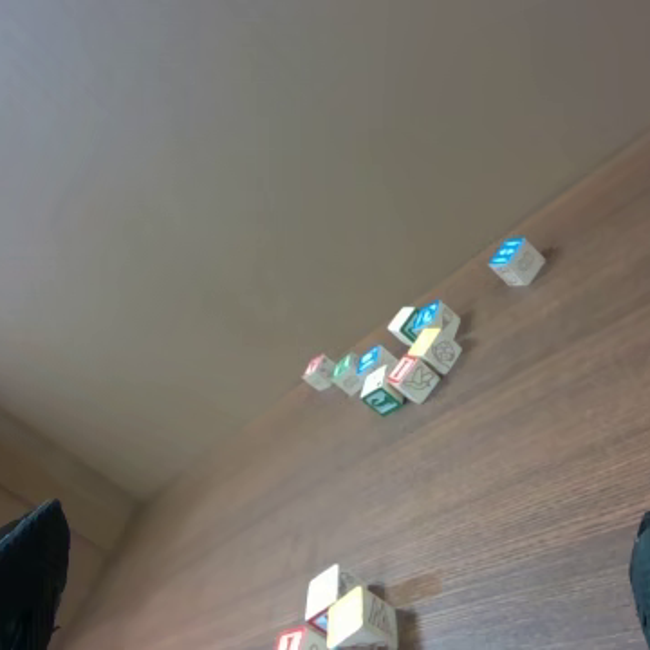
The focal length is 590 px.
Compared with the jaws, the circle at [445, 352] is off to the right.
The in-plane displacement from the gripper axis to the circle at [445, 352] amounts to 81 mm right and 168 mm down.
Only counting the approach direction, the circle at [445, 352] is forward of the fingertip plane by 390 mm.
